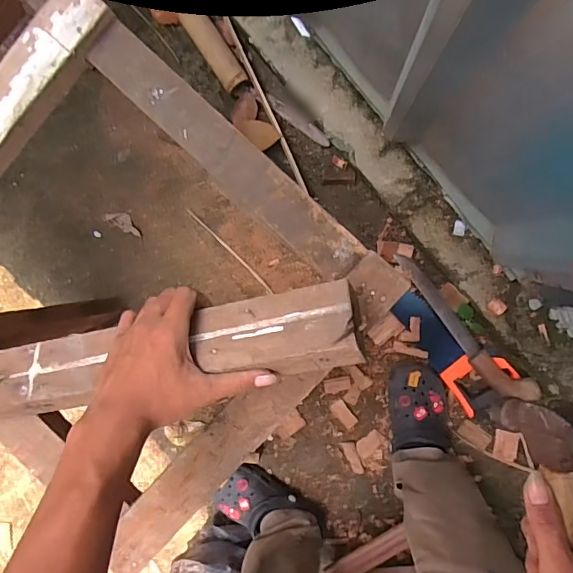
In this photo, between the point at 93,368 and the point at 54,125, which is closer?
the point at 93,368

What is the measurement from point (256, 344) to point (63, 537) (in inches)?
7.32

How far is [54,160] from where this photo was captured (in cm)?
95.6

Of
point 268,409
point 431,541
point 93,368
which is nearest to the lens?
point 93,368

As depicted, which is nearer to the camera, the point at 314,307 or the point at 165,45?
the point at 314,307

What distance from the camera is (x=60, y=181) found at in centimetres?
96.2

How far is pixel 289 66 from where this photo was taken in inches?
33.52

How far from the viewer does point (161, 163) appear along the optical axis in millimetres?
942

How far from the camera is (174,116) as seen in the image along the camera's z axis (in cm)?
50.8

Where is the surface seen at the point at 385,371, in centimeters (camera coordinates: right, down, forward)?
(19.3, 16.7, 91.8)

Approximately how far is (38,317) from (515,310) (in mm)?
791

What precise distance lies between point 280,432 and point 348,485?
6.84 inches

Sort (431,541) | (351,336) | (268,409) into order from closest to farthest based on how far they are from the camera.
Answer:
(351,336) → (268,409) → (431,541)

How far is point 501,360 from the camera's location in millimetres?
884

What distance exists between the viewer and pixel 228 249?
93.1cm

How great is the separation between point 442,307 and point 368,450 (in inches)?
12.63

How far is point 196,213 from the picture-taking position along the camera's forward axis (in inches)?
36.92

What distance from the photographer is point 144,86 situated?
1.687 feet

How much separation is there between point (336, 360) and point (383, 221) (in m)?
0.571

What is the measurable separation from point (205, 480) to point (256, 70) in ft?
2.454

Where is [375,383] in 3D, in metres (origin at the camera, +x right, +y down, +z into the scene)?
(0.175, 0.189, 0.920)

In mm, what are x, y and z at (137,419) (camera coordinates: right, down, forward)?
(-113, 101, 357)

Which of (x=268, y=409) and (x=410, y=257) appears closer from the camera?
(x=268, y=409)
